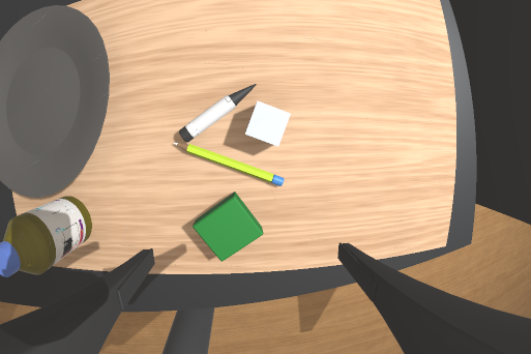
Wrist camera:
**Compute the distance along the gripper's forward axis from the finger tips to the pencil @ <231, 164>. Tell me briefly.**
Approximately 5.7 in.

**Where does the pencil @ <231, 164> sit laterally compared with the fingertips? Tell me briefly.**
Maybe 0.5 in left.

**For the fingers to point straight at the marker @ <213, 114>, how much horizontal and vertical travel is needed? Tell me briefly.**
I'd say 1.1 in left and 3.1 in up.

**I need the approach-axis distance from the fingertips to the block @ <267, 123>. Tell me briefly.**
Close to 4.7 in.

